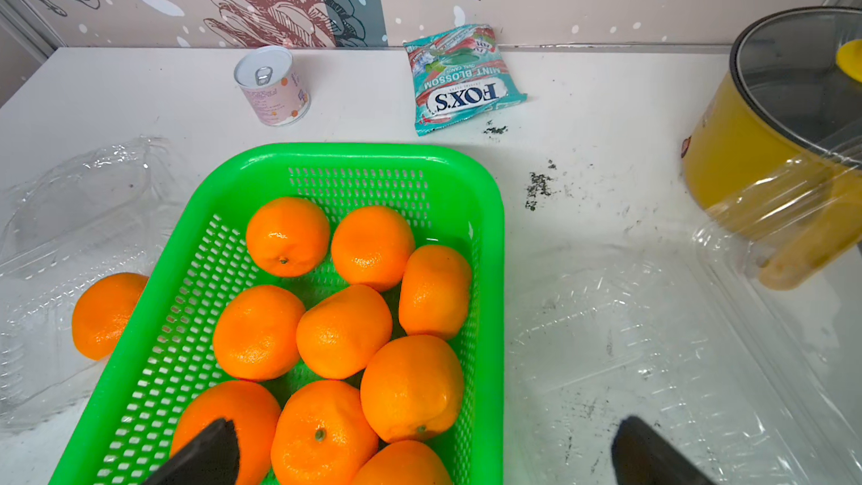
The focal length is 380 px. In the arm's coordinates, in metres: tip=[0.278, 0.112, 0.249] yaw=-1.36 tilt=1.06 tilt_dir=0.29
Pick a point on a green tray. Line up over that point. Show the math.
Green tray: at (355, 154)
Going straight down, the gripper lands at: (461, 473)
Offset right in the picture ≈ -0.083 m
Offset up in the picture ≈ 0.223 m
Picture right, in the arm's axes = (cos(yaw), sin(yaw)) = (cos(-1.36), sin(-1.36)) = (0.209, -0.978)
Picture up, in the arm's axes = (-sin(yaw), cos(yaw)) = (0.978, 0.209)
Move = offset right * picture right + offset up * picture up = -0.083 * (0.209, -0.978) + 0.223 * (0.978, 0.209) = (0.201, 0.128) m
Target = tip + move = (0.278, 0.112) + (0.201, 0.128) = (0.479, 0.240) m
Length of the move = sqrt(0.201^2 + 0.128^2) = 0.238 m
Already lined up (within 0.02 m)? 0.238 >= 0.02, so no
